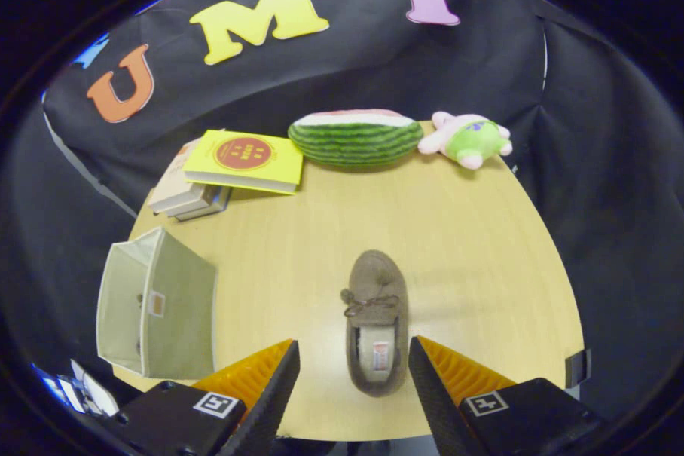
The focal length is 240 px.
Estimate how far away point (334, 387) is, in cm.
28.7
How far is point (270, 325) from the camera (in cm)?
35.7
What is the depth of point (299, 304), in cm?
37.1
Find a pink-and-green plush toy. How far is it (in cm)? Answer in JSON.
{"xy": [466, 139], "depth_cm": 40.8}
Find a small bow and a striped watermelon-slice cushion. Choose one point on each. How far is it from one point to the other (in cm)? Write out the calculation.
Small bow: at (381, 301), depth ~ 29.2 cm
Striped watermelon-slice cushion: at (355, 139), depth ~ 43.1 cm
Difference in the image plane ~ 31.3 cm
Depth difference = 43.1 - 29.2 = 13.9 cm
Straight-line distance = sqrt(difference in the image plane**2 + depth difference**2) = sqrt(31.3**2 + 13.9**2) = 34.2 cm
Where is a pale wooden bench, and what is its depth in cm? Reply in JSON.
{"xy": [466, 225], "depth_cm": 39.7}
